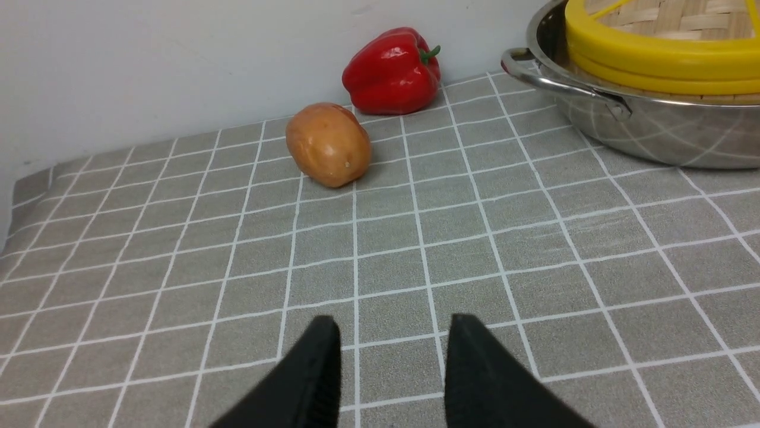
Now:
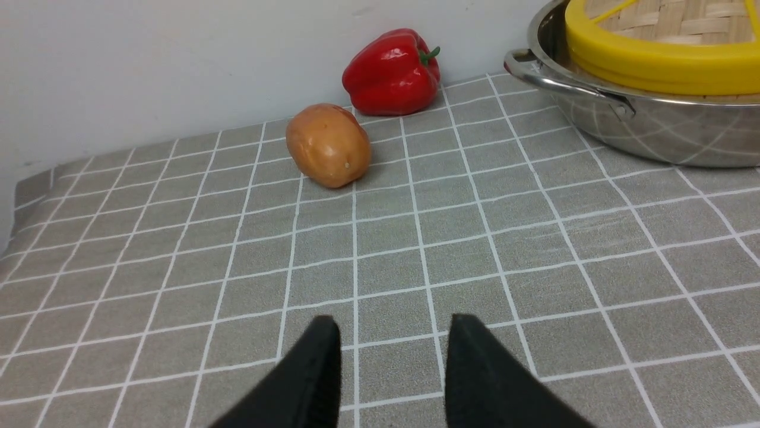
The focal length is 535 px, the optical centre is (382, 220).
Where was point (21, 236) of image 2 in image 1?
[20, 235]
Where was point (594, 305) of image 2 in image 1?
[595, 305]
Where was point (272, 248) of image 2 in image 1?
[272, 248]
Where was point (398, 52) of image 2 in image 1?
[398, 51]
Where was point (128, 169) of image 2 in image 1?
[127, 168]
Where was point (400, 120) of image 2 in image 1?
[400, 119]
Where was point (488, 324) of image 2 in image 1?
[489, 324]
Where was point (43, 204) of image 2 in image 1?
[42, 203]
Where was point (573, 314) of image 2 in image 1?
[574, 314]
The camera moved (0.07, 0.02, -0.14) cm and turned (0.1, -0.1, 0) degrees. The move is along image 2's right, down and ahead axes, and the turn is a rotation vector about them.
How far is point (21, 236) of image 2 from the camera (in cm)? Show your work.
Same point in image 1: (20, 235)
Lens distortion: small
Corrected for the turn = (20, 235) rotated by (-0.1, 0.1, 0) degrees = (21, 236)
Shift in x = 21 - 21 = 0 px, too small to triangulate
Depth: about 46.0 cm
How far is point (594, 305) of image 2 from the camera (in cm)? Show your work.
Same point in image 1: (595, 305)
Lens distortion: small
Corrected for the turn = (595, 305) rotated by (-0.1, 0.1, 0) degrees = (596, 306)
Shift in x = 596 - 594 = 2 px, too small to triangulate
Depth: about 29.5 cm
